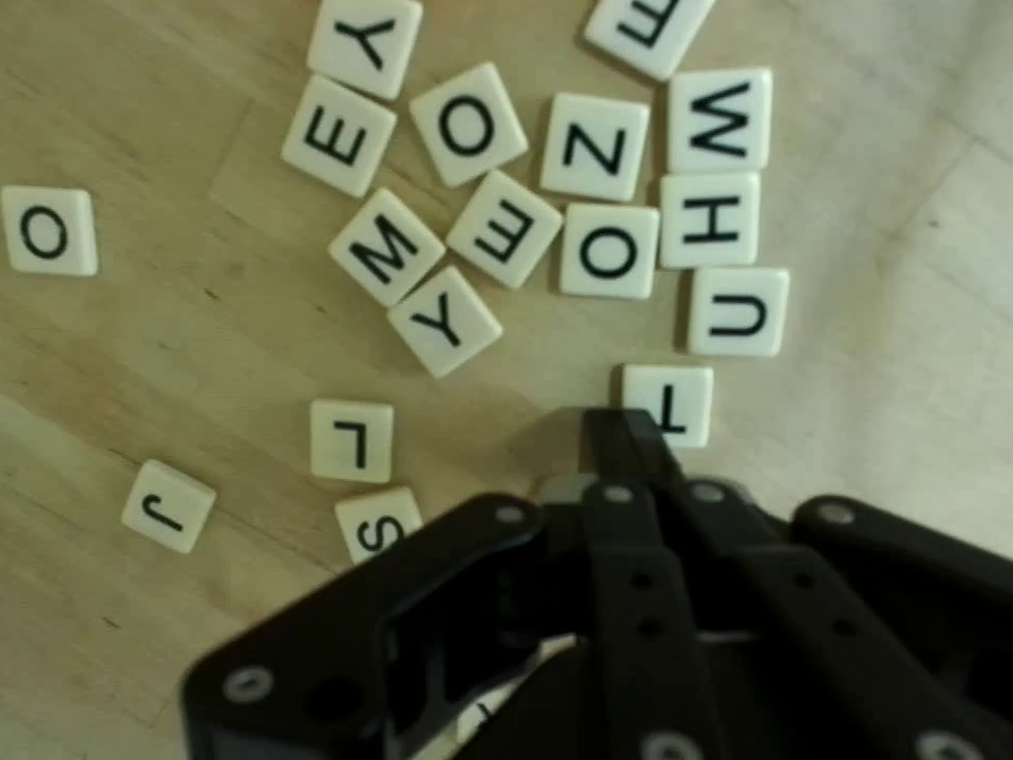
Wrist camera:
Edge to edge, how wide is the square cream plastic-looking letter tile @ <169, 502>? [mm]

~19 millimetres.

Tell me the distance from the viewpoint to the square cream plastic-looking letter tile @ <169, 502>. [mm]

~187 millimetres.

